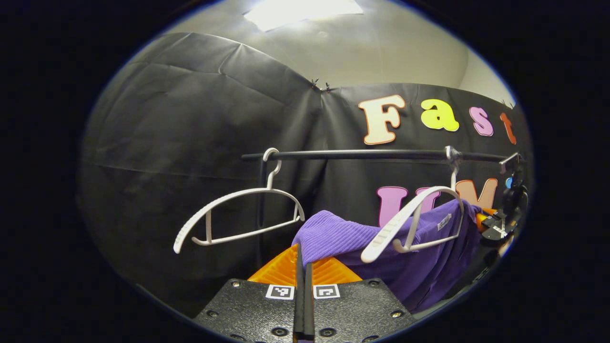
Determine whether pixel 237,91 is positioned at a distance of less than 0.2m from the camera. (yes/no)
no

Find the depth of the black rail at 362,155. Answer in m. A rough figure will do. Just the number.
0.24

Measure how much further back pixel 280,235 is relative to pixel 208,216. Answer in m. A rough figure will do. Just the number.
0.45

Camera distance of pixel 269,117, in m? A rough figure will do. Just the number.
0.58

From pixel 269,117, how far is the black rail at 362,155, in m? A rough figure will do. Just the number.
0.47

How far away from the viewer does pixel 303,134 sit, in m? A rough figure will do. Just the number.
0.78

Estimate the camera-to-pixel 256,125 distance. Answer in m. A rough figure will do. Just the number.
0.51

